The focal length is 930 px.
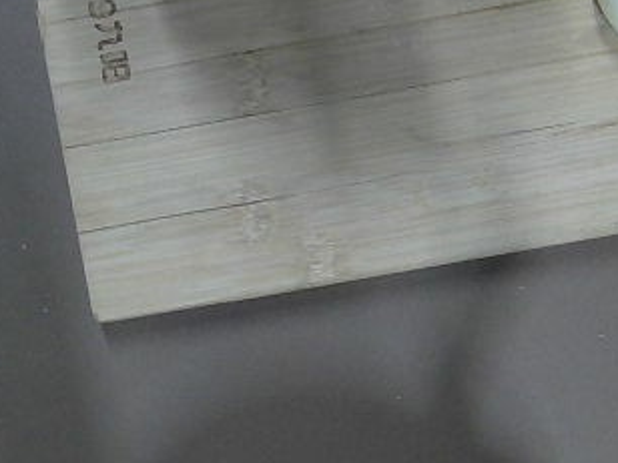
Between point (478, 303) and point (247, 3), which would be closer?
point (247, 3)

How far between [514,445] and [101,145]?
0.624ft

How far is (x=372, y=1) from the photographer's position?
1.100ft

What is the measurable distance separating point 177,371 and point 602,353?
15.9 centimetres

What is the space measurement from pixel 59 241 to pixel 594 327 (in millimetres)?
203

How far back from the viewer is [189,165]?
0.331 m

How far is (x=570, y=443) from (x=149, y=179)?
18.6 cm

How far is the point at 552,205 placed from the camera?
0.341 m

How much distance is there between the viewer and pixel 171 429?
1.136 feet

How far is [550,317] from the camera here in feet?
1.170

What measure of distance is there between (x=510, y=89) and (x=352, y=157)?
0.199 feet

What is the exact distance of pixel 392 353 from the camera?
1.156 ft

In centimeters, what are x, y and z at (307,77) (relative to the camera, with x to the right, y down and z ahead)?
(-0.1, -5.5, 33.4)

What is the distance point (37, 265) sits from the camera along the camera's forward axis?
0.342 m

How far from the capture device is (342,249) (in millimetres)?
335

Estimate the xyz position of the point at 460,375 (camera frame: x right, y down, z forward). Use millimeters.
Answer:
(56, 54, 354)

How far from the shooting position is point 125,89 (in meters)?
0.329

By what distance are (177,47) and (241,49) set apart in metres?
0.023

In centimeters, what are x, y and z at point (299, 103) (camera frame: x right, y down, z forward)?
(-0.3, -4.6, 33.4)
